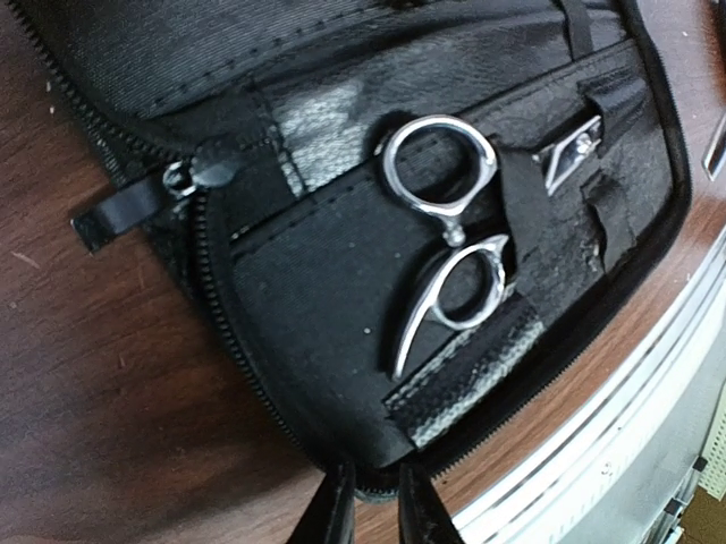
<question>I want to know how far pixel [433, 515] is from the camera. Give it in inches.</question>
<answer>Somewhere near 2.6 in.</answer>
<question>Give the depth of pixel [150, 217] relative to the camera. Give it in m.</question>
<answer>Around 0.066 m.</answer>
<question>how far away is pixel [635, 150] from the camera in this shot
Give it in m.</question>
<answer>0.132 m.</answer>
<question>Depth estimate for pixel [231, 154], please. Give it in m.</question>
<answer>That's 0.069 m.</answer>
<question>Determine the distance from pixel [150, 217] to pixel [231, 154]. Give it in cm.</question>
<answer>Just about 2.1 cm.</answer>
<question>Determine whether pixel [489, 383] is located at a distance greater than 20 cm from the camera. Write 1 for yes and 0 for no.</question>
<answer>0</answer>
